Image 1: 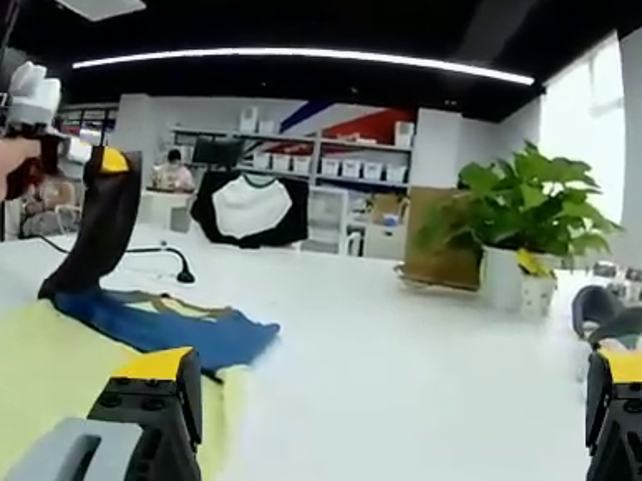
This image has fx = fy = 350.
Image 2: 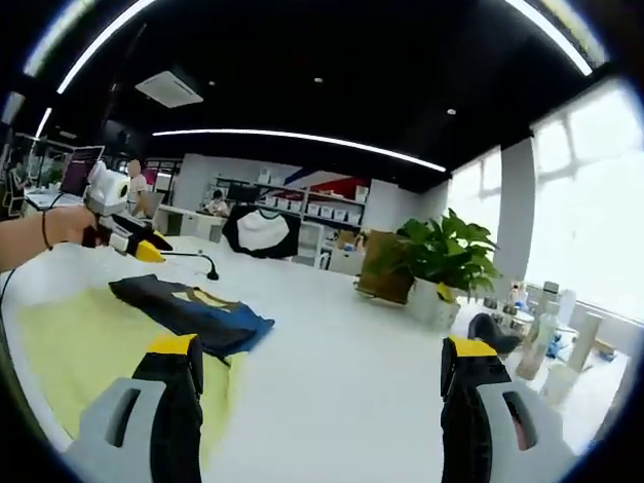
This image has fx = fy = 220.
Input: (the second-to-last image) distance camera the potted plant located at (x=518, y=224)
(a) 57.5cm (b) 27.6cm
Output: a
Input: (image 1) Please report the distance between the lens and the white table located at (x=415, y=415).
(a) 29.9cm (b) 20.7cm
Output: a
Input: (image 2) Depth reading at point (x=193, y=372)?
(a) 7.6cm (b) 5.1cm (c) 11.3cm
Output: a
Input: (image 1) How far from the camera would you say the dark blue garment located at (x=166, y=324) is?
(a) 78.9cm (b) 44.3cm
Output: b
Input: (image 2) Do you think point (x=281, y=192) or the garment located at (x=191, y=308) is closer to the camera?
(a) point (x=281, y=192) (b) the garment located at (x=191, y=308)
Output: b
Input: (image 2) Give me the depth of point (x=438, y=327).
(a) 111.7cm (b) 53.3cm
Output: b
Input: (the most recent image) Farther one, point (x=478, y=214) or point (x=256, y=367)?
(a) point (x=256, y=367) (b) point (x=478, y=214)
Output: b
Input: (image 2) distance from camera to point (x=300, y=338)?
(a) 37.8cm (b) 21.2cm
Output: a
